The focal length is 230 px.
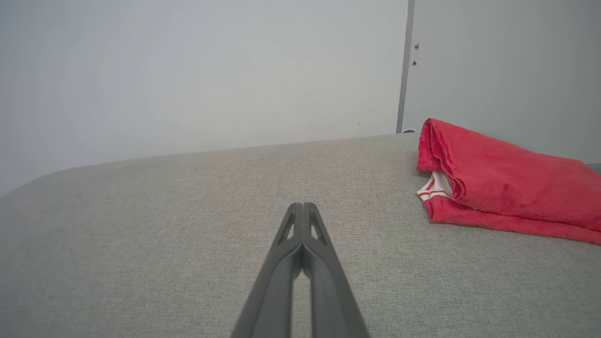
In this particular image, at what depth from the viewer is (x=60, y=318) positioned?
20.4 cm

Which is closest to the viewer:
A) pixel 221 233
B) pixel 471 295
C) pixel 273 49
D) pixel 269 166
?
pixel 471 295

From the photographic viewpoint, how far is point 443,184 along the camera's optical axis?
0.27 m

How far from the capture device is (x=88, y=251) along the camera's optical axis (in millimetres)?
265

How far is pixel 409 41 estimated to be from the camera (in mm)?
559

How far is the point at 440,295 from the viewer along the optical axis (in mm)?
178

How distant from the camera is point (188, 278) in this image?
0.720 ft

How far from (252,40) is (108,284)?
52.6 centimetres

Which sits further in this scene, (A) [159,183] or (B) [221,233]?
(A) [159,183]

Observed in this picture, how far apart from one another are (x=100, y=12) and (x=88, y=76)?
0.16 metres

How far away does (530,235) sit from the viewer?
0.688 ft

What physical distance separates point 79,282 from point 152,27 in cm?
53.8

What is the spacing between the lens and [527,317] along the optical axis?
0.16 metres

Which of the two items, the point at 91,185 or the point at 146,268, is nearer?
the point at 146,268

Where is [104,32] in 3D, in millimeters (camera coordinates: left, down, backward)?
(457, -315, -521)

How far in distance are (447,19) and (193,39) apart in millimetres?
612

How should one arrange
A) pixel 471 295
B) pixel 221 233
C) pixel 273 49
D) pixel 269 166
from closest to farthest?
pixel 471 295, pixel 221 233, pixel 269 166, pixel 273 49

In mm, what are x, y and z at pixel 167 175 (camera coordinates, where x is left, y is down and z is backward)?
(224, 14, -390)

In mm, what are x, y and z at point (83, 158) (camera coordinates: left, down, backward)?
(654, -27, -680)

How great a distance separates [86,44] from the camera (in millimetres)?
532

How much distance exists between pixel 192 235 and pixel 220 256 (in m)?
0.05

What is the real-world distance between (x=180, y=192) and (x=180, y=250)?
0.12 m
